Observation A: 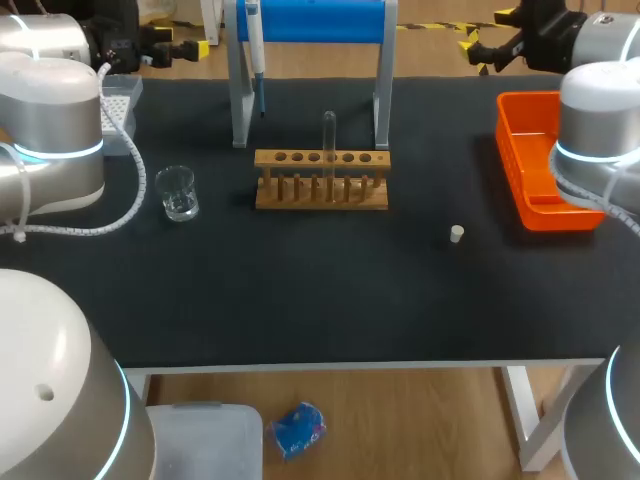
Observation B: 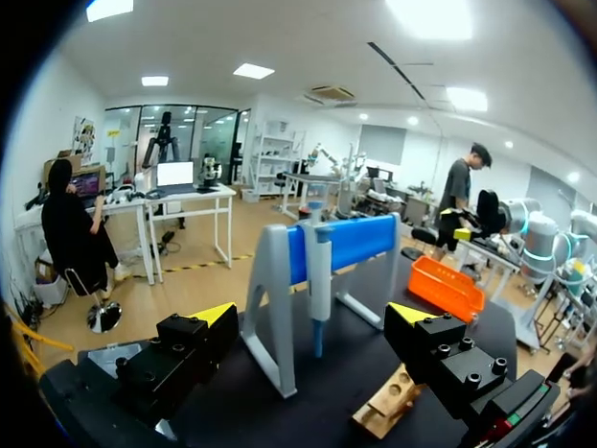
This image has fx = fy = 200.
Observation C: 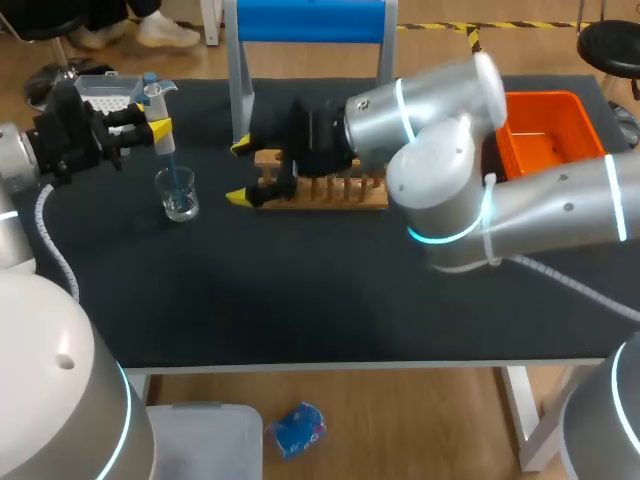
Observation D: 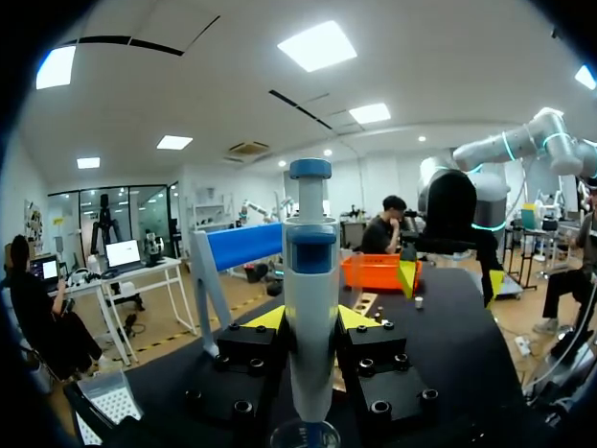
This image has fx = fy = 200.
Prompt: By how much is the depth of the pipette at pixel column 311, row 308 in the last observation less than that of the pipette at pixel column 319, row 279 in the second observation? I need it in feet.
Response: 0.5 feet

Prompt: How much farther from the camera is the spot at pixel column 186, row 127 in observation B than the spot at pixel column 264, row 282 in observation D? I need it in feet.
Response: 4.1 feet

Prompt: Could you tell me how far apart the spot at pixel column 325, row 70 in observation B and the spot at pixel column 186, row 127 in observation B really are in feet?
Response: 12.7 feet

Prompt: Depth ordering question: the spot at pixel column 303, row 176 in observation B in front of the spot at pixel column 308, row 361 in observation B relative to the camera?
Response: no

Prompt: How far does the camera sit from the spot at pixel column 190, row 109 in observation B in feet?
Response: 14.1 feet

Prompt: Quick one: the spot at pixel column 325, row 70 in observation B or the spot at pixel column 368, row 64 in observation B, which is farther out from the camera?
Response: the spot at pixel column 325, row 70 in observation B

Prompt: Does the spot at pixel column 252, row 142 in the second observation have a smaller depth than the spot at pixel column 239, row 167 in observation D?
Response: yes

